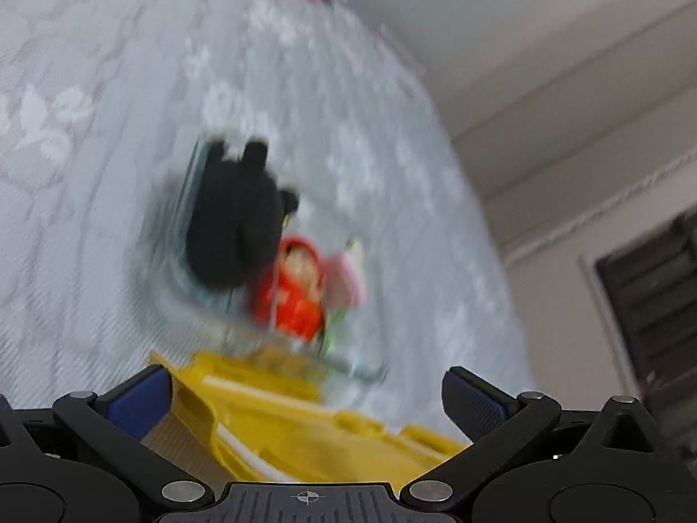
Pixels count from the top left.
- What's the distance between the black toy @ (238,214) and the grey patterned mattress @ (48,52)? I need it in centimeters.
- 19.8 centimeters
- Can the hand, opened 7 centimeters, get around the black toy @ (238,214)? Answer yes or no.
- yes
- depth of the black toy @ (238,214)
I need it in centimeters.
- 22.4 centimeters
